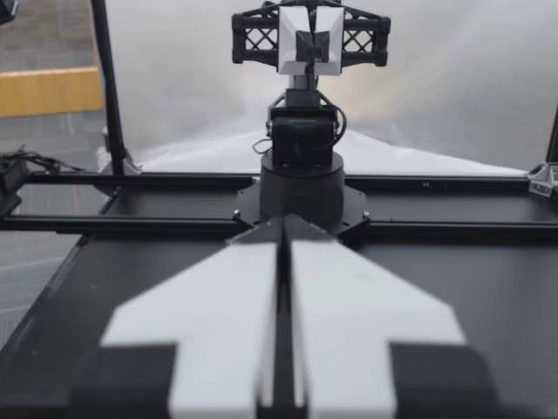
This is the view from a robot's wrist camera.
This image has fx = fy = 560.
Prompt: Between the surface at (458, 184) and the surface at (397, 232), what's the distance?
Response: About 18.3cm.

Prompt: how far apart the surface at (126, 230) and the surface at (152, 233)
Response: My estimate is 3.4cm.

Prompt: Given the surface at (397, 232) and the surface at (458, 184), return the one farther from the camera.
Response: Probably the surface at (458, 184).

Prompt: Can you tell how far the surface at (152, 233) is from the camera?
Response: 74.3cm or so.

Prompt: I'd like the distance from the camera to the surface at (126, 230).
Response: Roughly 74.2cm from the viewpoint.

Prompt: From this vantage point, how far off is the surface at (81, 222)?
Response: I'd say 73.8cm.

